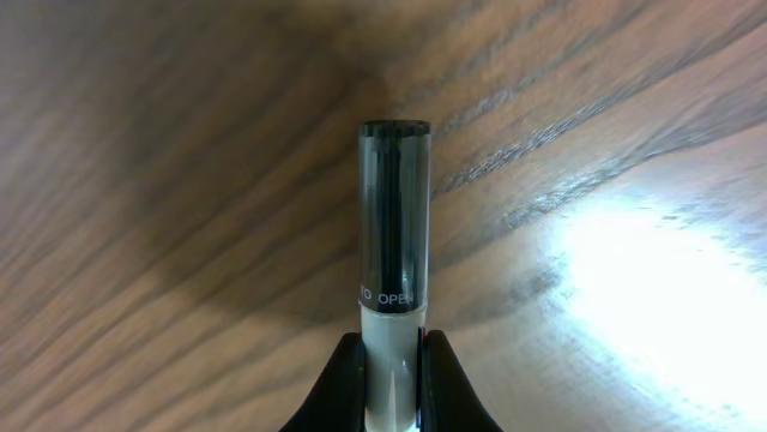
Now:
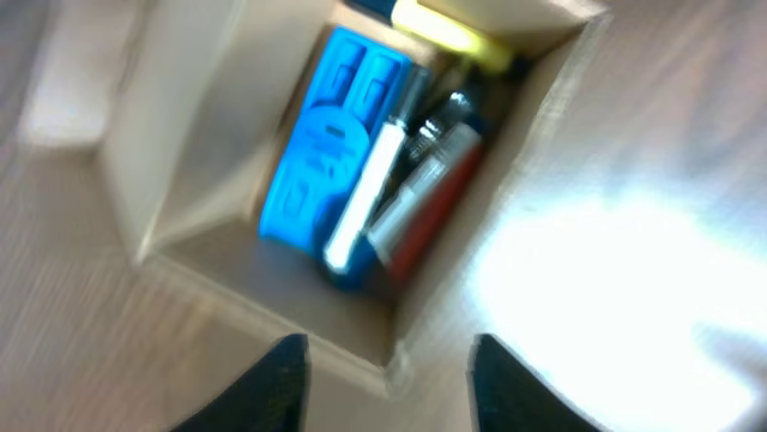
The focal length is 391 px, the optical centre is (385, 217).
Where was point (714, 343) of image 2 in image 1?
out of view
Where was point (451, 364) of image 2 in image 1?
out of view
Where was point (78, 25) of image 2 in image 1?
out of view
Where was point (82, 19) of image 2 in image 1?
out of view
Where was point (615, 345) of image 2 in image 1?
out of view
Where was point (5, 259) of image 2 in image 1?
out of view
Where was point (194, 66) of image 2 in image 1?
out of view
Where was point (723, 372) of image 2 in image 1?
out of view
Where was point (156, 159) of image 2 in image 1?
out of view
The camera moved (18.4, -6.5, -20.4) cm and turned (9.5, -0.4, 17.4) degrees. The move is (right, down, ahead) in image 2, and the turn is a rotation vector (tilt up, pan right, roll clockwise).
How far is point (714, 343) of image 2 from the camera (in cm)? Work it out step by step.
In image 1: out of view, so can't triangulate
Estimated depth ≈ 27.6 cm
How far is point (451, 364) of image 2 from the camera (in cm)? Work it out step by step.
In image 1: out of view, so can't triangulate
Estimated depth ≈ 29.5 cm
